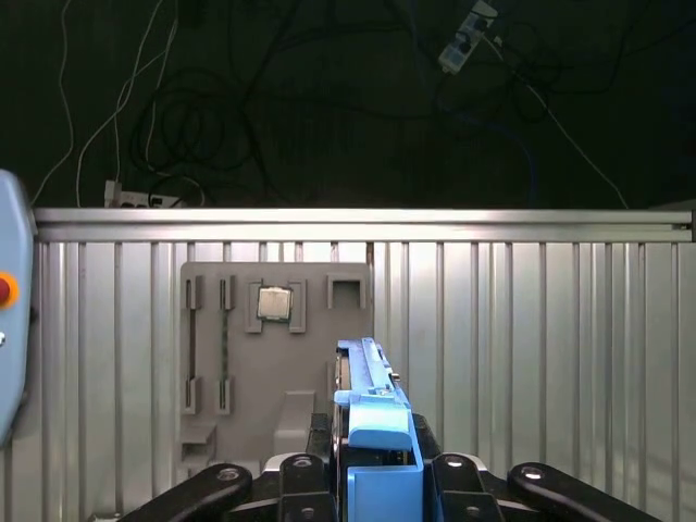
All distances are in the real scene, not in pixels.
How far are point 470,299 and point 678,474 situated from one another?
0.32 m

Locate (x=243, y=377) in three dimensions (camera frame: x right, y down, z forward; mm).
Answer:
(-111, 118, 466)

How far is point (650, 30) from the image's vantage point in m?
1.36

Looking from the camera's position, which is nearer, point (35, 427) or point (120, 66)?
point (35, 427)

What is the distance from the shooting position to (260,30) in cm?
128.6

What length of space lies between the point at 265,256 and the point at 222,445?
21.1cm

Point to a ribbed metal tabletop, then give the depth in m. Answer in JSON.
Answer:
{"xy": [544, 360], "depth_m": 0.490}

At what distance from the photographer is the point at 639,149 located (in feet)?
4.48

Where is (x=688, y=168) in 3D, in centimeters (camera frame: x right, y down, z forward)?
(110.6, -32.6, 137.3)

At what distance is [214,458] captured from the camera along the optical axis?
462 millimetres

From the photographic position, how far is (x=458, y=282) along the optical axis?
1.597ft

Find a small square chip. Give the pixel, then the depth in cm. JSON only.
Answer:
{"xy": [274, 306], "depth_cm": 45.7}

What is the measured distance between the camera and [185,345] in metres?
0.46

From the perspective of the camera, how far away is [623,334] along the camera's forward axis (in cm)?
49.5

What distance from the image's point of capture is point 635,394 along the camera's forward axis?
494mm

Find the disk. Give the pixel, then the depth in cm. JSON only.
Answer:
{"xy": [369, 381], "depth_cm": 16.9}

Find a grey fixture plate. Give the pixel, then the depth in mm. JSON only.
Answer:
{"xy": [219, 360], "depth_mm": 464}

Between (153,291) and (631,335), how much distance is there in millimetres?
545

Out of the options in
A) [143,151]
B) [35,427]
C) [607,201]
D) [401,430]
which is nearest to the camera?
[401,430]

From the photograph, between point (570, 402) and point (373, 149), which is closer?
point (570, 402)

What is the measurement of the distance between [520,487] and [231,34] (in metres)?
1.45
